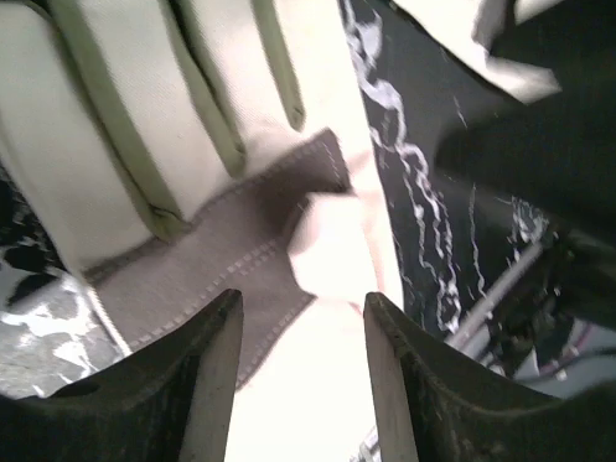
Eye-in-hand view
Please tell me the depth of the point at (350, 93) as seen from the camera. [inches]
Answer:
8.3in
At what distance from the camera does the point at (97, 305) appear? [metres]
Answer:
0.163m
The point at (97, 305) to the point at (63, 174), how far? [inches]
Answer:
1.8in
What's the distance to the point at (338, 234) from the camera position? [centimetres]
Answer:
18.1cm
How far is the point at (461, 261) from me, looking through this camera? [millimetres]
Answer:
316mm
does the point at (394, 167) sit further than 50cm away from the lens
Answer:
No
